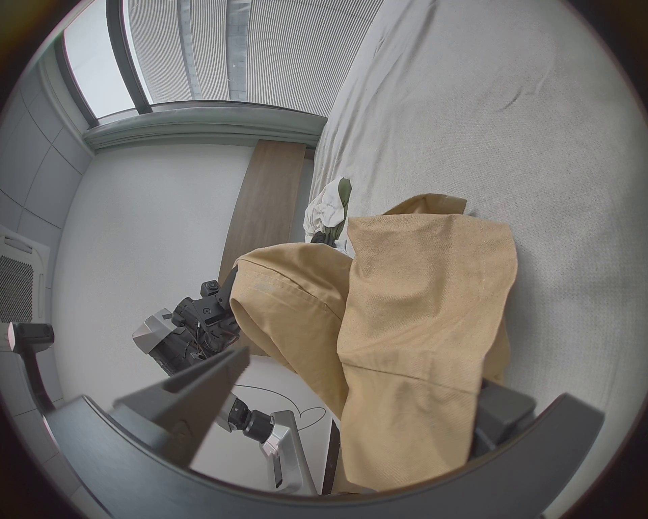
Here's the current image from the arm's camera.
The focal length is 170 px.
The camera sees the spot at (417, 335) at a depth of 0.106 metres.
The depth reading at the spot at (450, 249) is 0.108 metres.
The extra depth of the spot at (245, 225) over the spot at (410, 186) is 0.814 metres.
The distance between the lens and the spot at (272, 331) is 0.148 metres.
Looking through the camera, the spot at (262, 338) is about 0.164 metres away.
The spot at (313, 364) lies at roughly 0.152 metres from the camera.
